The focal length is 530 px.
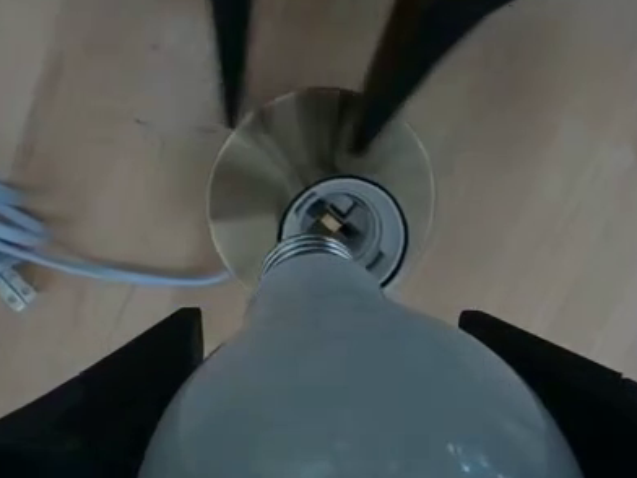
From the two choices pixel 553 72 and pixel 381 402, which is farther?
pixel 553 72

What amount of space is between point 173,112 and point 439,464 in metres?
0.196

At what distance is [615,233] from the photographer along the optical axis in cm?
25.6

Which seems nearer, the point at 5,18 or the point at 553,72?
the point at 5,18

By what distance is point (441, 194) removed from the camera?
0.243 meters

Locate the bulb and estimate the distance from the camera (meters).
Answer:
(364, 412), 0.063 meters

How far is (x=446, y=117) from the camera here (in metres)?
0.236

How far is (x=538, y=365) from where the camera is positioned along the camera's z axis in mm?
82

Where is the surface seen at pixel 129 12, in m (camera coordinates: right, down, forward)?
(-0.079, -0.094, 0.212)

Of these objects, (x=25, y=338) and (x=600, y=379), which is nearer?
(x=600, y=379)

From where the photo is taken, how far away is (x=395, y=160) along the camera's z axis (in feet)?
0.681

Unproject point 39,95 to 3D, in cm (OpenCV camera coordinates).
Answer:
(-11.9, -6.1, 21.5)

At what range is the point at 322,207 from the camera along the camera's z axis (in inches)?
7.34

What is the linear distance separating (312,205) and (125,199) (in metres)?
0.093

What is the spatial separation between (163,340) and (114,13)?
6.95 inches

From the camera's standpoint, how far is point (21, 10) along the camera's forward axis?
20.7 cm

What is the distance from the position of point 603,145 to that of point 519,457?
0.723 feet

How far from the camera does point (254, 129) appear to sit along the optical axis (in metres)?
0.192
